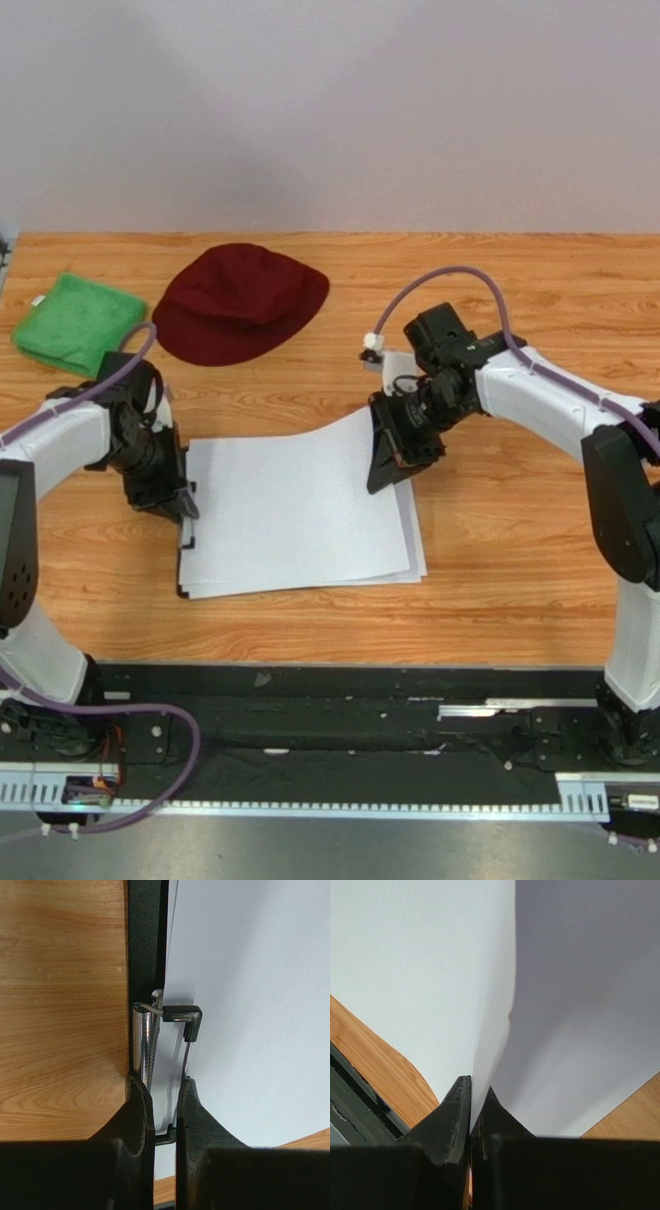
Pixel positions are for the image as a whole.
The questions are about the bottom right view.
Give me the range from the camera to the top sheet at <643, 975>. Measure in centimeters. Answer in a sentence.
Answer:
The image puts the top sheet at <643, 975> at a depth of 14.4 cm.
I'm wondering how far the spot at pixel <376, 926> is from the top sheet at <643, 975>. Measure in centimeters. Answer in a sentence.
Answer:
The spot at pixel <376, 926> lies at a distance from the top sheet at <643, 975> of about 17.1 cm.
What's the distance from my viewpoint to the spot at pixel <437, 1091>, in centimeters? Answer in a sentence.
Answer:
The spot at pixel <437, 1091> has a depth from the camera of 27.4 cm.
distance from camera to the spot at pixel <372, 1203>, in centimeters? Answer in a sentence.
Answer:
The image puts the spot at pixel <372, 1203> at a depth of 2.9 cm.
